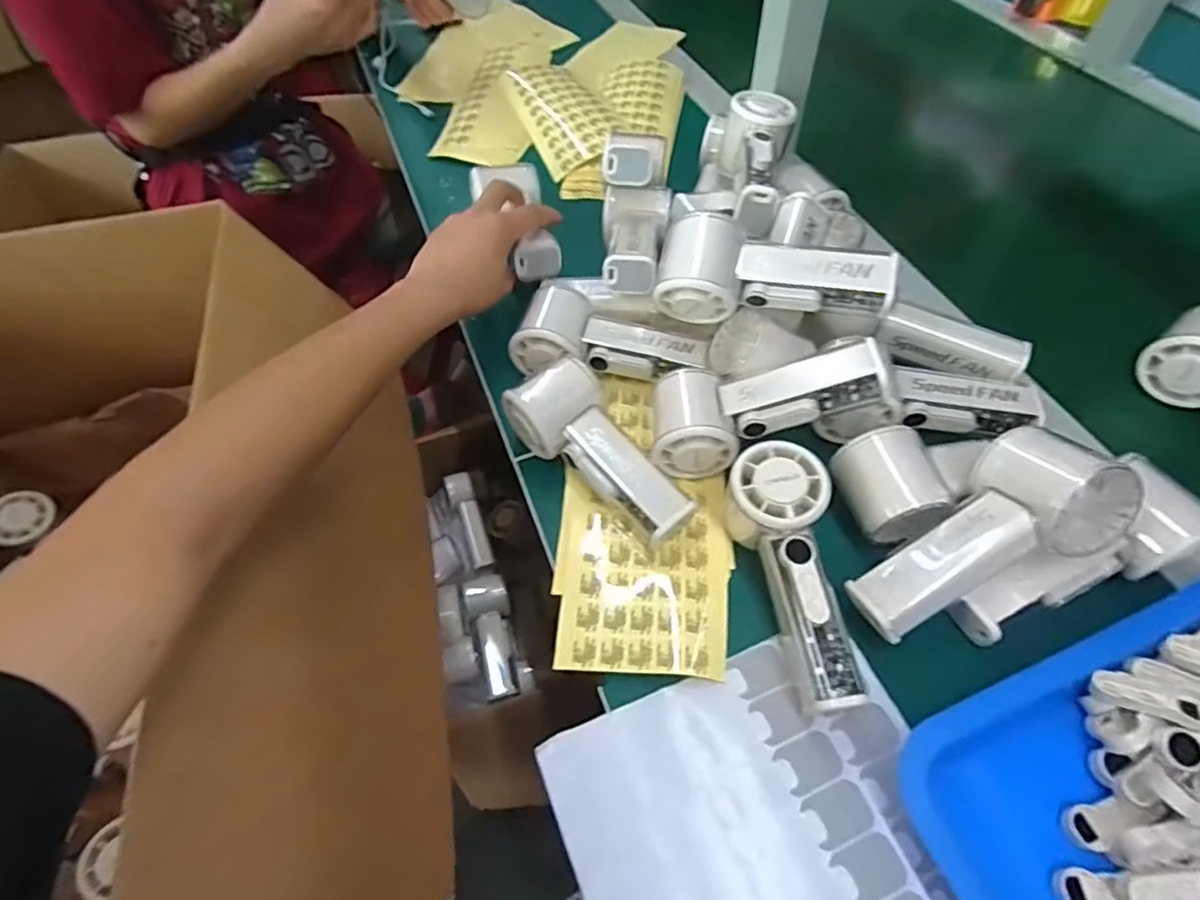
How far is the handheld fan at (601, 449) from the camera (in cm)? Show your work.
Endpoints: (534, 375), (662, 540)
Physical size: about 14.4 cm
Apparent size = sqrt((662 - 534)^2 + (540 - 375)^2) = 209 px
Focal length: about 600 px
Depth = focal length * physical size / apparent size = 600 * 14.4 / 209 = 41.3 cm
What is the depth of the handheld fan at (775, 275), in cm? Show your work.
Endpoints: (659, 258), (891, 304)
Physical size: about 16.4 cm
Apparent size = sqrt((891 - 659)^2 + (304 - 258)^2) = 237 px
Depth = focal length * physical size / apparent size = 600 * 16.4 / 237 = 41.5 cm
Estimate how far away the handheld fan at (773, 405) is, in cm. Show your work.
Endpoints: (654, 430), (893, 389)
Physical size: about 16.6 cm
Apparent size = sqrt((893 - 654)^2 + (430 - 389)^2) = 242 px
Depth = focal length * physical size / apparent size = 600 * 16.6 / 242 = 41.2 cm
